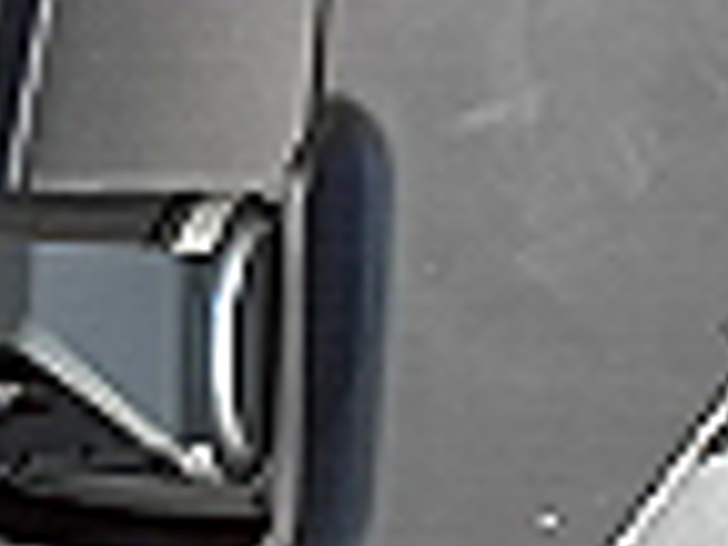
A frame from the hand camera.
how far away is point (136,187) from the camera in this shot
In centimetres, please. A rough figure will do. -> Seen from the camera, point (136,187) lies at a depth of 48 centimetres.
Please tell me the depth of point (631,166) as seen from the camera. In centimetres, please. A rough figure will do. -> The depth of point (631,166) is 39 centimetres.
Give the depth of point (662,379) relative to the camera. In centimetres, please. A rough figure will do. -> Seen from the camera, point (662,379) lies at a depth of 38 centimetres.
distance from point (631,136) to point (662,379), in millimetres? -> The 3D distance between point (631,136) and point (662,379) comes to 103 millimetres.
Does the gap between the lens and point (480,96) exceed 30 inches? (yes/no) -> no
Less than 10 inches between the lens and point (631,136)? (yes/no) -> no
